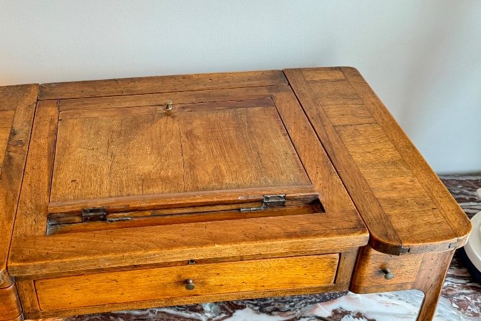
A straight line from the surface at 331,194 to the wooden drawer front located at 179,277 would be 8 inches long.
The depth offset of the surface at 378,65 relative to the wooden drawer front located at 179,277 is 14 inches.
The surface at 378,65 and the surface at 298,240 sit about 19 inches from each other.
In camera coordinates, the surface at 35,210 has a depth of 36 inches.
The distance between the camera and the surface at 331,194 comes out to 37 inches.
The camera depth at the surface at 298,240 is 35 inches.
